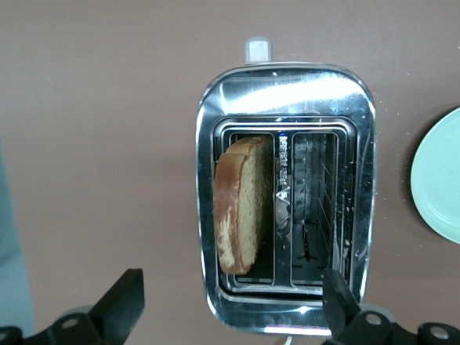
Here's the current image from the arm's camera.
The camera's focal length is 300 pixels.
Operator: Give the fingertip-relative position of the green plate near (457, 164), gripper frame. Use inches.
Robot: Right: 11.1 inches; up: 1.4 inches; forward: 9.6 inches.
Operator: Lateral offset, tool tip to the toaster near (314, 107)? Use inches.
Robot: Right: 2.3 inches.
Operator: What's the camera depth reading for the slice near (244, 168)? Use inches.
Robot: About 9.0 inches.
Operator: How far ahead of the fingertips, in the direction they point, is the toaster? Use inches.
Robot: About 3.3 inches.
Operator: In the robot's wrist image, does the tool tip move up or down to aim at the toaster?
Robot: Up.
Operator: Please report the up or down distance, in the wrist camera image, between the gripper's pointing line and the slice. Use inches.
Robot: Up: 2.0 inches.
